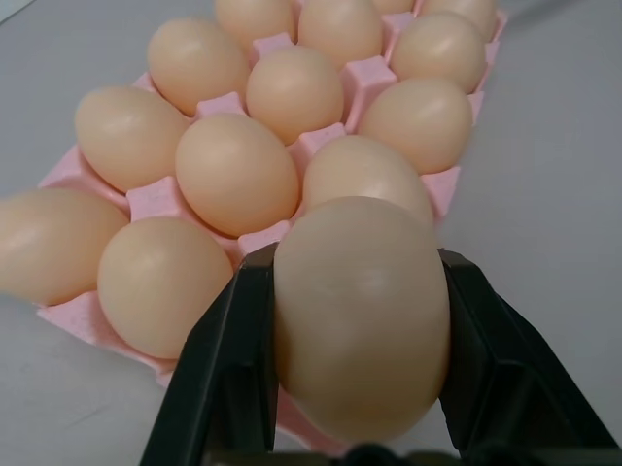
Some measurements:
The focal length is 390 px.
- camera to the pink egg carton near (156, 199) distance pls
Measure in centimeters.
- Roughly 12.7 centimeters from the viewpoint.
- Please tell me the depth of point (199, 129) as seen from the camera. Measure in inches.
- About 4.8 inches from the camera.
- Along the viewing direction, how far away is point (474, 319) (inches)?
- About 2.6 inches.
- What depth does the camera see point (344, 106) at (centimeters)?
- Depth: 15.9 centimeters.
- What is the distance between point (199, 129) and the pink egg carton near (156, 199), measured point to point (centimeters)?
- approx 2.7 centimeters
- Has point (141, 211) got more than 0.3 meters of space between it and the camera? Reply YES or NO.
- NO
